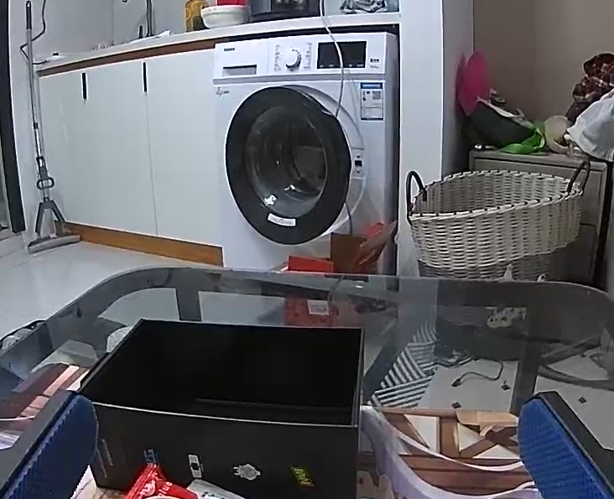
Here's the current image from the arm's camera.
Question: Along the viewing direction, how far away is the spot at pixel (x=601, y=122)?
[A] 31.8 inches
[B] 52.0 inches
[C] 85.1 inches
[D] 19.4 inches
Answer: [B] 52.0 inches

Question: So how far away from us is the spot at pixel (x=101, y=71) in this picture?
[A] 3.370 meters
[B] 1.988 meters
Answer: [B] 1.988 meters

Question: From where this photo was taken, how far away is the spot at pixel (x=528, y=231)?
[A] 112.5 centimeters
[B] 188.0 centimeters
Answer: [A] 112.5 centimeters

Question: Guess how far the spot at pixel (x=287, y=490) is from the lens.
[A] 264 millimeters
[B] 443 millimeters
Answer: [A] 264 millimeters

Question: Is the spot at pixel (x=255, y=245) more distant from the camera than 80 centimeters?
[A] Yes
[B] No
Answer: [A] Yes

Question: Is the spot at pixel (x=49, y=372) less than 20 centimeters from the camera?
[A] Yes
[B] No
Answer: [B] No

